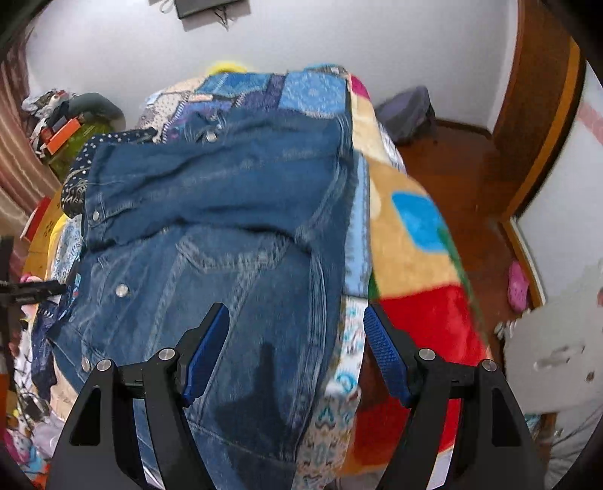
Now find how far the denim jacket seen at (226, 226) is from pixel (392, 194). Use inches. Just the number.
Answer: 8.4
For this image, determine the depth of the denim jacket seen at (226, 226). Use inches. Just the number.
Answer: 8.9
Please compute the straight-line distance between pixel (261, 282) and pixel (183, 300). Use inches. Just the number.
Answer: 2.6
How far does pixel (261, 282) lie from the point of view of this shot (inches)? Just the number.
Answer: 6.8
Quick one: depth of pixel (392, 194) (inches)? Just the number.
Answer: 11.3
